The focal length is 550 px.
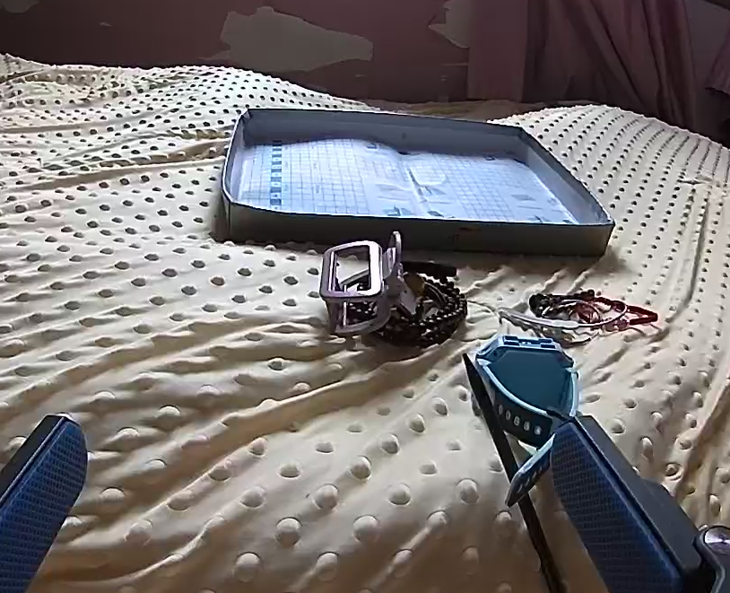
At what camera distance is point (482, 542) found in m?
0.21

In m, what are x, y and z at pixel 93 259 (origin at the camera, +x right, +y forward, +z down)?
(-0.170, 0.317, -0.022)

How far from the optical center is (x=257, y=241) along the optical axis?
422 millimetres

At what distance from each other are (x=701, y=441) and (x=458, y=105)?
41.76 inches

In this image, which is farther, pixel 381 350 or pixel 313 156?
pixel 313 156

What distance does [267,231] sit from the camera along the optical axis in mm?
418

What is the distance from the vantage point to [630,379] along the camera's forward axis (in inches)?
11.69

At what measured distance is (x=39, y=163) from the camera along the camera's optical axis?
0.45m

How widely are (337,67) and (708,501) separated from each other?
1.27 metres

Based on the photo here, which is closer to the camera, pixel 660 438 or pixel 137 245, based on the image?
pixel 660 438

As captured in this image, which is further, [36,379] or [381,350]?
[381,350]

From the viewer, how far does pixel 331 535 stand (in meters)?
0.20

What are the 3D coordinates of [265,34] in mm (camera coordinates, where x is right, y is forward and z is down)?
(-238, 1244, -651)

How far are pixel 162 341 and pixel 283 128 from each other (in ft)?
1.34

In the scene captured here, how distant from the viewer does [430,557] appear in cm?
20.4

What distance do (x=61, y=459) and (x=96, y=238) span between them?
297 mm

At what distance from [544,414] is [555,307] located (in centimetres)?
16.2

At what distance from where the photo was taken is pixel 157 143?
535 mm

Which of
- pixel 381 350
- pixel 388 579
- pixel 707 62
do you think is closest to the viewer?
pixel 388 579

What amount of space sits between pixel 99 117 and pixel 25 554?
632 mm

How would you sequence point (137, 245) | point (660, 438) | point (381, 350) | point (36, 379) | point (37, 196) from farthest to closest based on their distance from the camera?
point (37, 196) > point (137, 245) > point (381, 350) > point (660, 438) > point (36, 379)

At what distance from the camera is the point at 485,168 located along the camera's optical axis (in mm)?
612

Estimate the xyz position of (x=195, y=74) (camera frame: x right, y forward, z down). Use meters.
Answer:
(-0.255, 0.764, -0.338)
